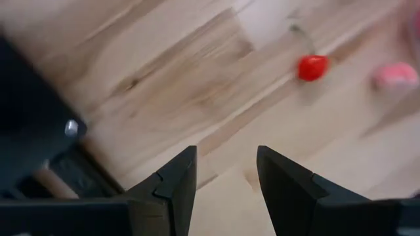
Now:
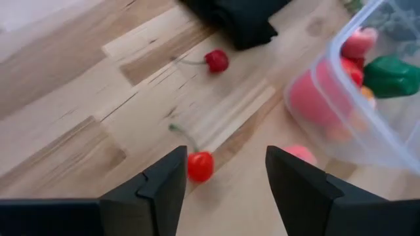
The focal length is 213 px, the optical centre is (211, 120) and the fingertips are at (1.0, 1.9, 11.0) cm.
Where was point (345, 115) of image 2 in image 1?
out of view
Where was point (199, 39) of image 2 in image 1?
out of view
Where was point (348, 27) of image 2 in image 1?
out of view
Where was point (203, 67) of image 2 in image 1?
out of view
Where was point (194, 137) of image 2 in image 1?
[312, 40]
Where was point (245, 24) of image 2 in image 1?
out of view
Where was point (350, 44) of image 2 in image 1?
out of view
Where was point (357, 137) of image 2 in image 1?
out of view
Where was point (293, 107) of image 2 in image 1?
[414, 26]
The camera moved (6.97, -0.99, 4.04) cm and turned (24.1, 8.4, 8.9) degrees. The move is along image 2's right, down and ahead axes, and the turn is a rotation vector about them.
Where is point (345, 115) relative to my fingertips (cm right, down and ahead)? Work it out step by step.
Same point in image 1: out of view, so can't triangulate
Depth by eye: about 15.8 cm
Right of the camera = (x - centre x) * depth / focal length = (345 - 211) * 15.8 / 213 = 9.9 cm
Down from the camera = (y - centre y) * depth / focal length = (115 - 120) * 15.8 / 213 = -0.4 cm
Offset = (right, down, depth) - fingertips = (9.9, -0.4, 15.8) - (1.0, 1.9, 11.0) = (8.9, -2.3, 4.8) cm
Is that point where the fingertips would close? no
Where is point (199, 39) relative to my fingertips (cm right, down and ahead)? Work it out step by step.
Same point in image 1: out of view, so can't triangulate
Depth by eye: about 20.6 cm
Right of the camera = (x - centre x) * depth / focal length = (199 - 211) * 20.6 / 213 = -1.2 cm
Down from the camera = (y - centre y) * depth / focal length = (39 - 120) * 20.6 / 213 = -7.8 cm
Offset = (right, down, depth) - fingertips = (-1.2, -7.8, 20.6) - (1.0, 1.9, 11.0) = (-2.2, -9.7, 9.6) cm
Is that point where the fingertips would close? no
